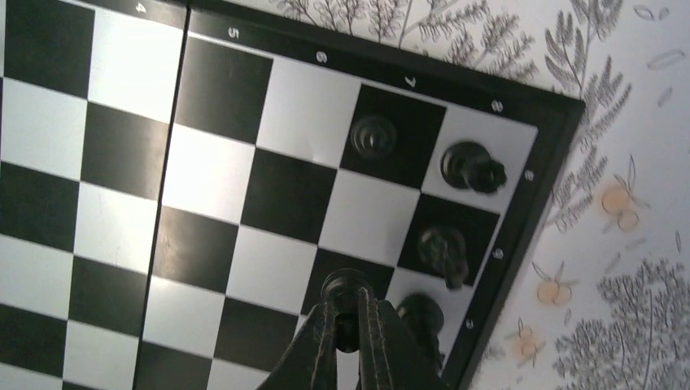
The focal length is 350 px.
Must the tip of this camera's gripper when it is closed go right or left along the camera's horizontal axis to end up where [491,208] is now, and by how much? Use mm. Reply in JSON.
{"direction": "right", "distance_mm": 52}

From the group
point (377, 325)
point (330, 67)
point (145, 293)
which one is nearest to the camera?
point (377, 325)

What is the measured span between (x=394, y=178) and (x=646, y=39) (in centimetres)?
10.7

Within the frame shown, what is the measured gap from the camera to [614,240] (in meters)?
0.146

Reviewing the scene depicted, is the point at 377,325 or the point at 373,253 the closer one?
the point at 377,325

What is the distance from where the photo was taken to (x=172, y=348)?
150 millimetres

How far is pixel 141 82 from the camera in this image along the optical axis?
0.125 metres

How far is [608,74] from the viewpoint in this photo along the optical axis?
0.432 ft

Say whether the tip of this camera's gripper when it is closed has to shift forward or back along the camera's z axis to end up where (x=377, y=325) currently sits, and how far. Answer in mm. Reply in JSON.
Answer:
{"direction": "back", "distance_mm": 19}

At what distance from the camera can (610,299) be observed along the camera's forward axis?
0.500ft

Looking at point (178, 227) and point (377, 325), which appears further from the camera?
point (178, 227)

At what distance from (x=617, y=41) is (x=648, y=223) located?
0.245 feet

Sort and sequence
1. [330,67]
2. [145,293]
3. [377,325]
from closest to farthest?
[377,325], [330,67], [145,293]

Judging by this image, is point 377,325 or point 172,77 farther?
point 172,77

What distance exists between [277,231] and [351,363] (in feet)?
0.214

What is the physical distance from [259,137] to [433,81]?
6.5 centimetres

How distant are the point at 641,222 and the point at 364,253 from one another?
11.7 cm

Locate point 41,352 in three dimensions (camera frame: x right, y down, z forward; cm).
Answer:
(-13.5, 6.9, 15.4)

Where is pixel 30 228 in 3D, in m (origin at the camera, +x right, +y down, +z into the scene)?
(-0.128, 0.012, 0.140)

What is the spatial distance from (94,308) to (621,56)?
0.234 metres

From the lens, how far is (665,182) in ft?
0.459

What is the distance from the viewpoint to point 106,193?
13.5 centimetres

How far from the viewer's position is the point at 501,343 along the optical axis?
0.160m

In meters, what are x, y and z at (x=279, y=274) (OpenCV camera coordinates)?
(-0.027, 0.030, 0.140)

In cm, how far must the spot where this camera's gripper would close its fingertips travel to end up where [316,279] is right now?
4.6

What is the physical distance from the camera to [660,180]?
0.140 m

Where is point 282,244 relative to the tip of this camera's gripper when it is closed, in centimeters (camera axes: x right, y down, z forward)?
(-2.7, -1.6, 4.1)
